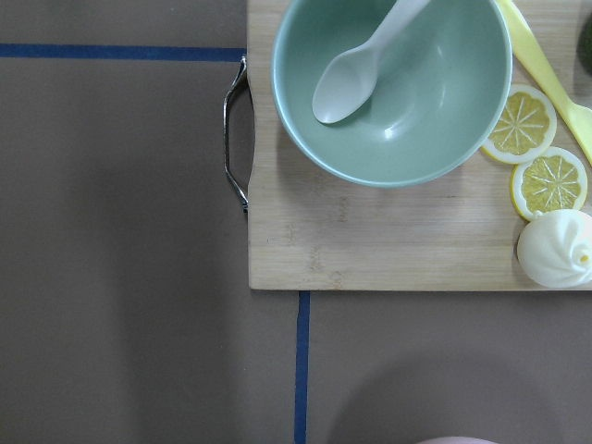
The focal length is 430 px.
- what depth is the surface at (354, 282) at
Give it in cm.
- 33.3 cm
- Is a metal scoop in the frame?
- No
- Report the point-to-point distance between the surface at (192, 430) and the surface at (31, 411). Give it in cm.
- 13.5 cm
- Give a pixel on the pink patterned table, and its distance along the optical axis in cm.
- I don't see any pink patterned table in this image.
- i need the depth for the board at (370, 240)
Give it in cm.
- 33.0 cm
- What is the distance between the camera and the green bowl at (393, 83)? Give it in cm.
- 29.9 cm
